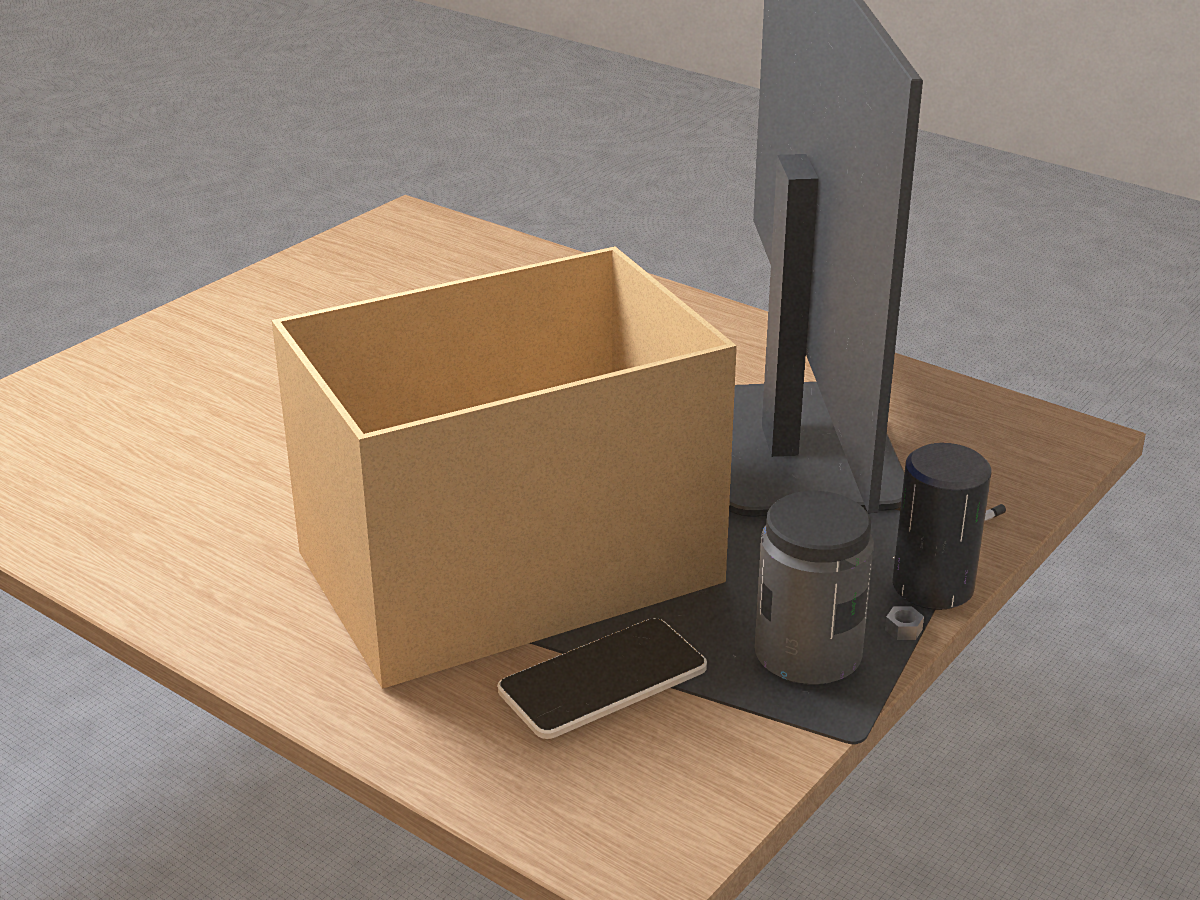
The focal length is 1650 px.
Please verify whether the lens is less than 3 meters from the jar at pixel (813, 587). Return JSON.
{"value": true}
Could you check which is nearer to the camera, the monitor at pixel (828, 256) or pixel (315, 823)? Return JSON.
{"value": "monitor at pixel (828, 256)"}
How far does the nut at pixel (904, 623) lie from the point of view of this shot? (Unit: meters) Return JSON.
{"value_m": 1.29}
